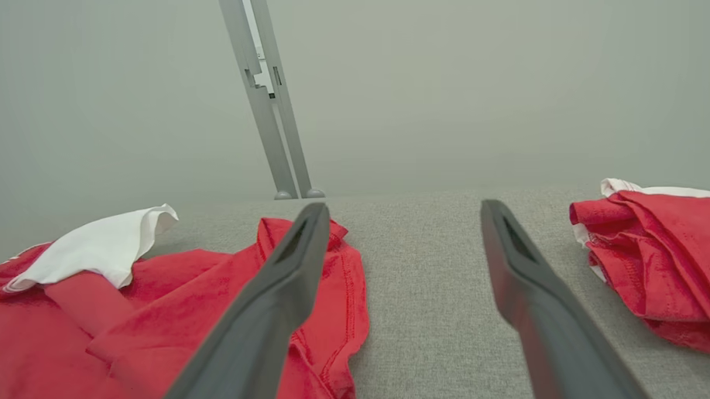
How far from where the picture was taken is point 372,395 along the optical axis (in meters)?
0.243

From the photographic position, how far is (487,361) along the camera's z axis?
247mm

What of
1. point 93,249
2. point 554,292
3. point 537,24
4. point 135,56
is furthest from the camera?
point 135,56

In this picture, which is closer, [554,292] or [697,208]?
[554,292]

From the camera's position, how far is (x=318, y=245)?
0.100 m

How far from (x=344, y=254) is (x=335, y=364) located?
4.93 inches

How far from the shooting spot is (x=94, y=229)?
1.353 feet

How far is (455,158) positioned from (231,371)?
728 mm

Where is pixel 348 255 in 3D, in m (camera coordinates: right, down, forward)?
(-0.005, 0.050, 0.347)

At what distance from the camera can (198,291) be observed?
0.320 metres

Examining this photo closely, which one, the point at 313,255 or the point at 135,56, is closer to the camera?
the point at 313,255

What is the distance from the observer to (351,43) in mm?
686

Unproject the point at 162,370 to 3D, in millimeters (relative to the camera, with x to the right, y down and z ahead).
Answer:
(-115, 103, 244)

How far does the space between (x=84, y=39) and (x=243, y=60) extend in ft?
1.066

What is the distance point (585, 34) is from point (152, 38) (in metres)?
0.794

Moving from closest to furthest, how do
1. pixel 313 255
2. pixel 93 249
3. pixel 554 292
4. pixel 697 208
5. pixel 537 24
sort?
1. pixel 554 292
2. pixel 313 255
3. pixel 697 208
4. pixel 93 249
5. pixel 537 24

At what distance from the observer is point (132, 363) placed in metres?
0.249

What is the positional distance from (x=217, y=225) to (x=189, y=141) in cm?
43.1

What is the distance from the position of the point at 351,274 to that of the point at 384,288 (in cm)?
3.1

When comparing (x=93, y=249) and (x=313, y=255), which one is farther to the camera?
(x=93, y=249)

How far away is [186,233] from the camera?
1.578 feet

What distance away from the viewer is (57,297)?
358 millimetres

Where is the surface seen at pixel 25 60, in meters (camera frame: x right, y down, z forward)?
(-0.680, -0.287, 0.813)
